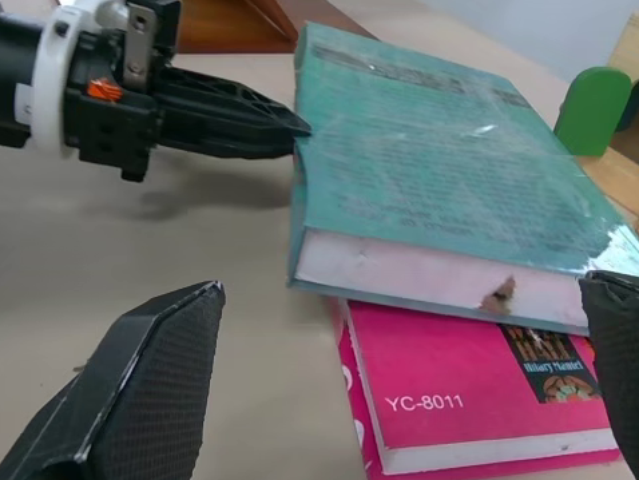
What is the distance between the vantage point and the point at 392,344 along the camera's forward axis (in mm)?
214

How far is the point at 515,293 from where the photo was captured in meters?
0.215

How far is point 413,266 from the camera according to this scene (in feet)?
0.674

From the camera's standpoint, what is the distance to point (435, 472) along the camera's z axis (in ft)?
0.637

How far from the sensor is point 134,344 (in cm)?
7.4

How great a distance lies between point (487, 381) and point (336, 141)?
0.419ft

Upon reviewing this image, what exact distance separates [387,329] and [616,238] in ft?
0.388

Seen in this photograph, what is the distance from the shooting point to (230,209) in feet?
0.942

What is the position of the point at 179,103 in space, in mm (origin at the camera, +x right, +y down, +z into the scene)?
(-62, -61, 238)

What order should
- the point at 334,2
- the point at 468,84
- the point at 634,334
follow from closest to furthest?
the point at 634,334 < the point at 468,84 < the point at 334,2

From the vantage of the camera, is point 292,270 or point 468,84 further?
point 468,84

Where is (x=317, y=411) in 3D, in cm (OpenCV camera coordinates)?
(0.0, 6.6, 20.6)

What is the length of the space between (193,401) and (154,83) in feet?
0.604

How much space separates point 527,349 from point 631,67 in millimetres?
236

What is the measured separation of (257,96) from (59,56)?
87mm

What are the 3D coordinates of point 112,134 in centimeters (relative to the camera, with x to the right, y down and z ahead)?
(-8.9, -4.6, 23.2)

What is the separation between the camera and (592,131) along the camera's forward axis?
1.155ft

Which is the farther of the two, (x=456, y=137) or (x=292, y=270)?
(x=456, y=137)

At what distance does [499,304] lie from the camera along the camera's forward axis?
0.219 meters

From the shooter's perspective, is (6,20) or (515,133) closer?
(6,20)

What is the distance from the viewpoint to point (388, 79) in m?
0.330

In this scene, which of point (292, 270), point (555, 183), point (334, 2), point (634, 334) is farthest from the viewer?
point (334, 2)
